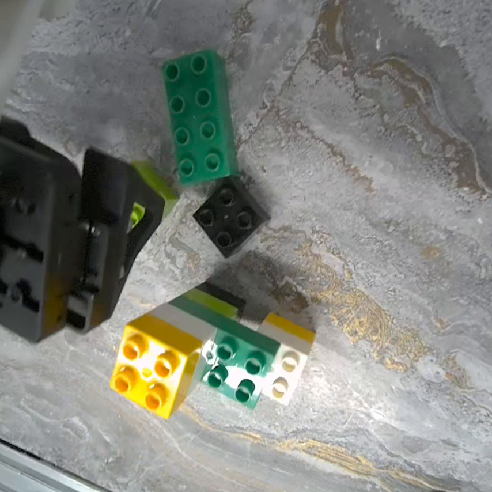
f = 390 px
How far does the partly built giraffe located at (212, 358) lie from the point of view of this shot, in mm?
202 mm
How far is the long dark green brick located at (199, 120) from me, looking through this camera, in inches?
9 in
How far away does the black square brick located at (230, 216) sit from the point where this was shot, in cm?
23 cm
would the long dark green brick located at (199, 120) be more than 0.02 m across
Yes
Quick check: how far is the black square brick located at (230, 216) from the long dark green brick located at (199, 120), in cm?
5 cm
